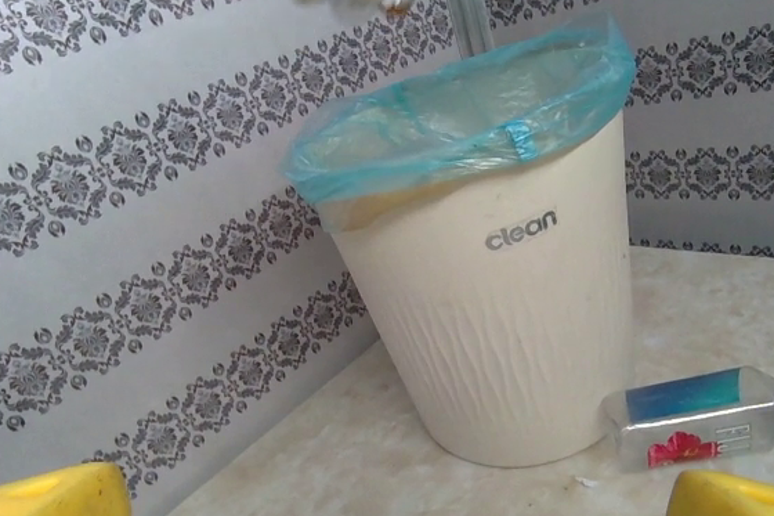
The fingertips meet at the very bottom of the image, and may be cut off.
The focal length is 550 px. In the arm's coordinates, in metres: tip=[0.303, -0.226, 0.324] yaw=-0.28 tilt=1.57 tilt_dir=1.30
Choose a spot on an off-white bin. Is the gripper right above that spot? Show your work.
Off-white bin: pixel (513, 320)
Going straight down, the gripper lands: below the picture
Offset right in the picture: about 0.043 m
Offset up in the picture: about 0.275 m
Picture right, in the arm's axes = (cos(yaw), sin(yaw)) = (cos(-0.28), sin(-0.28)) = (0.961, -0.276)
Picture up, in the arm's axes = (-sin(yaw), cos(yaw)) = (0.276, 0.961)
Move = offset right * picture right + offset up * picture up = 0.043 * (0.961, -0.276) + 0.275 * (0.276, 0.961) = (0.117, 0.252) m
Target = tip + move = (0.303, -0.226) + (0.117, 0.252) = (0.420, 0.026) m
Distance to move = sqrt(0.117^2 + 0.252^2) = 0.278 m
Lined up (within 0.02 m)? 0.278 >= 0.02, so no
